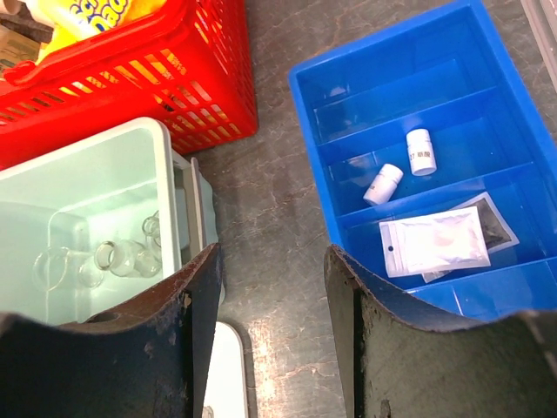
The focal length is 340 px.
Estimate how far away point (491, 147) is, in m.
0.36
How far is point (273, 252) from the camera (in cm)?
41.9
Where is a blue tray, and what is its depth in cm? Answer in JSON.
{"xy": [438, 73], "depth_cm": 39.9}
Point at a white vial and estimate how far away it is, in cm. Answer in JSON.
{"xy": [420, 148], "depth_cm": 36.2}
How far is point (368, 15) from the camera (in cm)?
45.6
